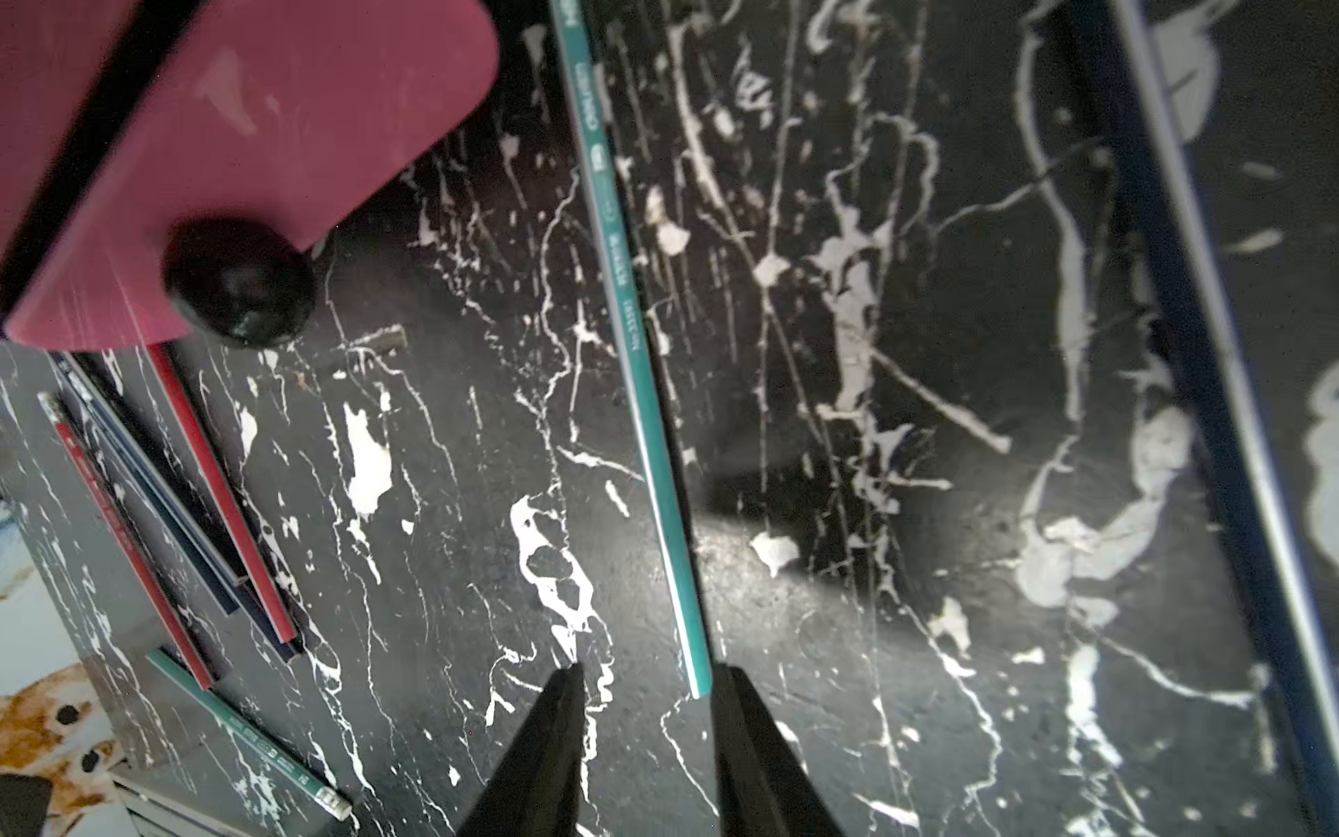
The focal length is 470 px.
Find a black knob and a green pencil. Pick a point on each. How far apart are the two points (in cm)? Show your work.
Black knob: at (239, 280), depth ≈ 11.4 cm
Green pencil: at (574, 39), depth ≈ 10.4 cm
Offset across the image ≈ 9.5 cm
Depth offset = 11.4 - 10.4 = 1.0 cm
Straight-line distance = √(offset across the image² + depth offset²) = √(9.5² + 1.0²) = 9.6 cm
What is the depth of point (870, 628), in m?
0.111
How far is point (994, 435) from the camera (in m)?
0.091
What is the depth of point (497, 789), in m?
0.063
